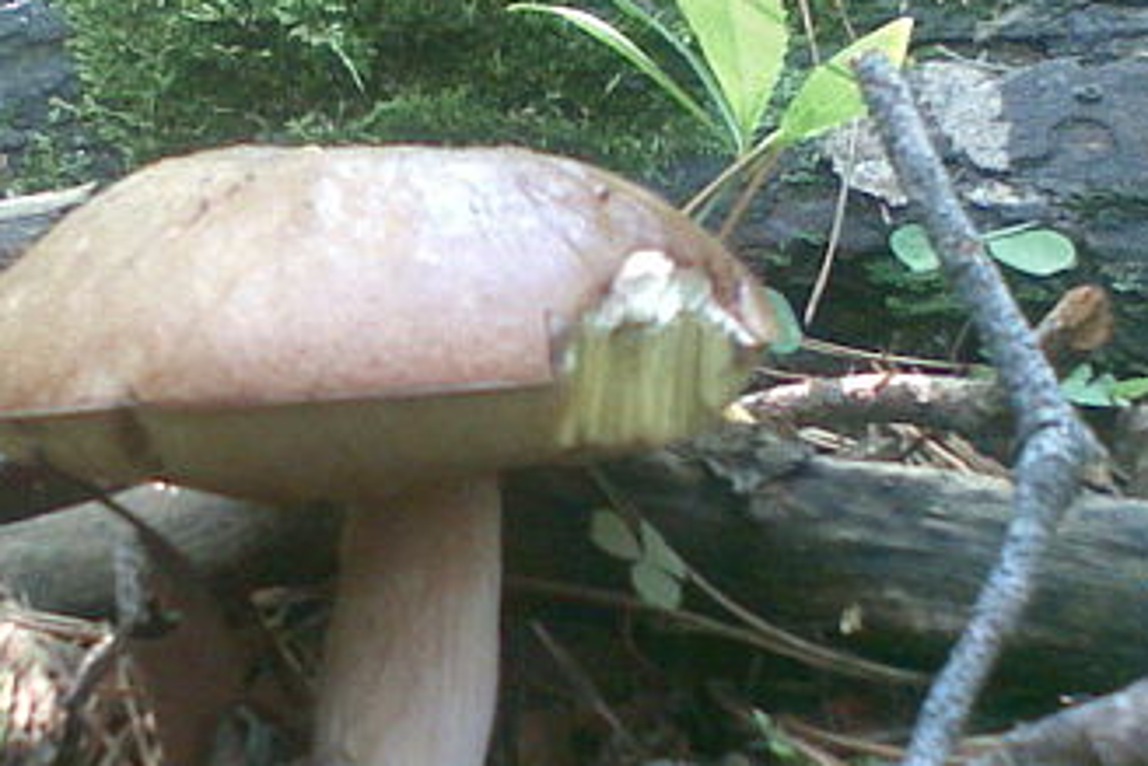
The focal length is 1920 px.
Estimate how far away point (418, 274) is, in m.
0.222
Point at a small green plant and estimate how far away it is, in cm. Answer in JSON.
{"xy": [733, 47], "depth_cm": 32.0}
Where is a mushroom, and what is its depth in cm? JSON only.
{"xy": [383, 428], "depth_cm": 22.8}
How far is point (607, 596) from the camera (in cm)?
30.5
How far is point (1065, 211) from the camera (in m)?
0.373
